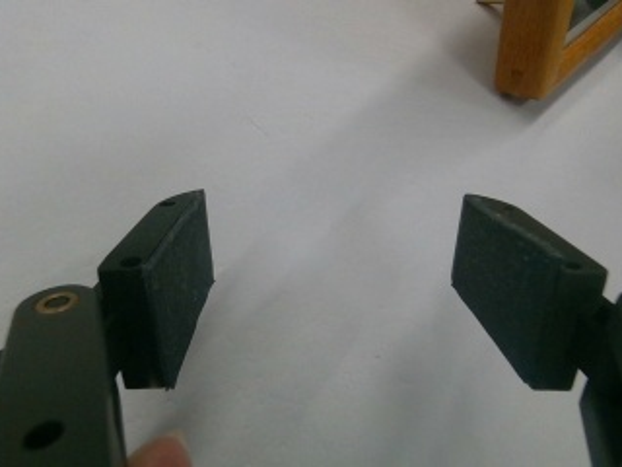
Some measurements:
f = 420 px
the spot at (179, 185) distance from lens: 13 centimetres
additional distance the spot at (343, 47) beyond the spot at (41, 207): 6 centimetres
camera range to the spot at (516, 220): 9 centimetres
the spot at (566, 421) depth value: 12 centimetres
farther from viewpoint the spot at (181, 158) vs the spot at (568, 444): the spot at (181, 158)
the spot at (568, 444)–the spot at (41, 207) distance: 16 centimetres
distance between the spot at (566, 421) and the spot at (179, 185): 13 centimetres
